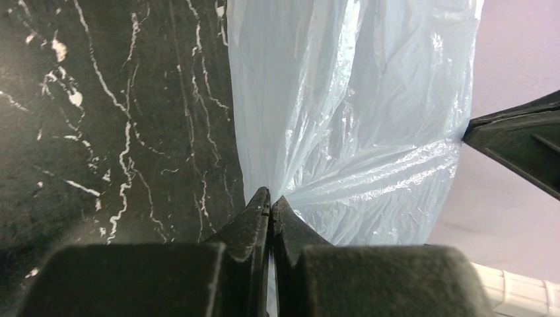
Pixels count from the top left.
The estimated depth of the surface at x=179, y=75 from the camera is 19 centimetres.
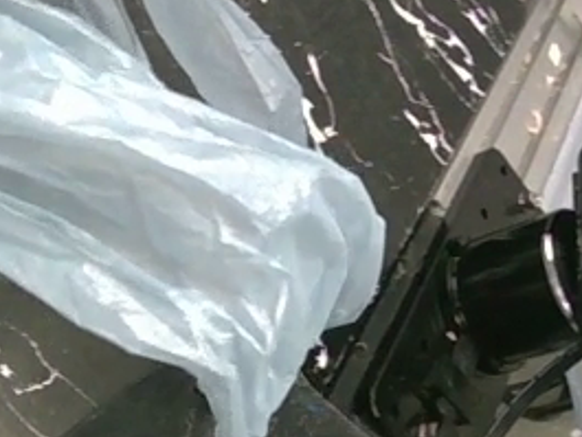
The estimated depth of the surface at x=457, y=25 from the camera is 56 centimetres.
